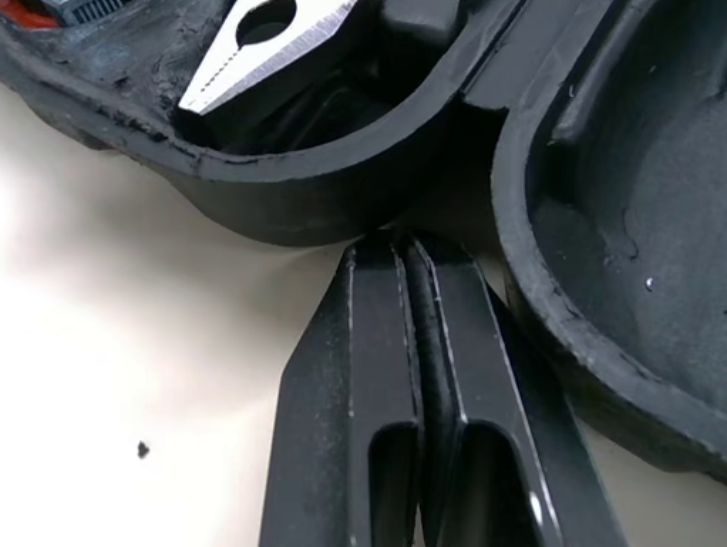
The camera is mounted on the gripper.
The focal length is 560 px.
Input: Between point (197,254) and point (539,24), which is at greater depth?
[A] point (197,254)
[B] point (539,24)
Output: A
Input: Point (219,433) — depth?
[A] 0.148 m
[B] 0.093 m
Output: B
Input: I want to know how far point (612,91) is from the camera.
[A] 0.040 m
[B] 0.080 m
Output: B
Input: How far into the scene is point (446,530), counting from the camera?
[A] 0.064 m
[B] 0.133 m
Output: A
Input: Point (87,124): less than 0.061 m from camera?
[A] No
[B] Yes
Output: A
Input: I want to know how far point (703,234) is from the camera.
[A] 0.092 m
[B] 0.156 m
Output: A
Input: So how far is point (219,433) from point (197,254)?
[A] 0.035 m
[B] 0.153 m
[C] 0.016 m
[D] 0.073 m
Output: A
